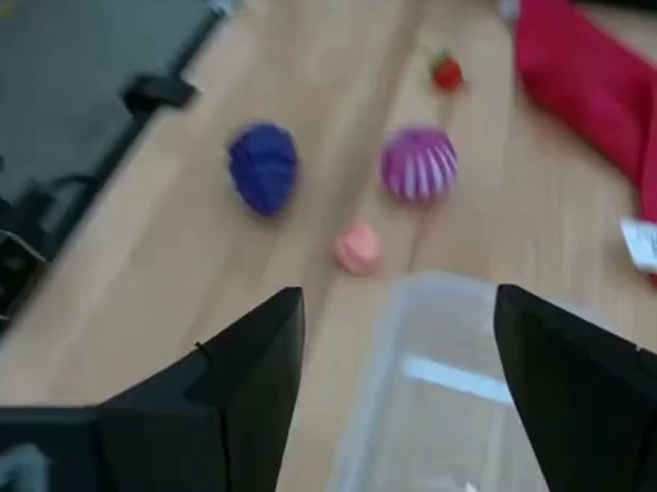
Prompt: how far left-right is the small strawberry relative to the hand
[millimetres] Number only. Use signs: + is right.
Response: +67

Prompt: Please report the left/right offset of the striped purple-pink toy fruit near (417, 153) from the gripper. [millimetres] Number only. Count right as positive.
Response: +33

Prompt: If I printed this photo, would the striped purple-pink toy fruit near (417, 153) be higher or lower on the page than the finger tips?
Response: higher

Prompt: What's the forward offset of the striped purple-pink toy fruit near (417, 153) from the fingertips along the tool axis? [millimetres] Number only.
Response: 222

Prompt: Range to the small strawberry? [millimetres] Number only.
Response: 405

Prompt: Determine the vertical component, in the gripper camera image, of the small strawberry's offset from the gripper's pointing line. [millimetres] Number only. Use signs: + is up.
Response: +32

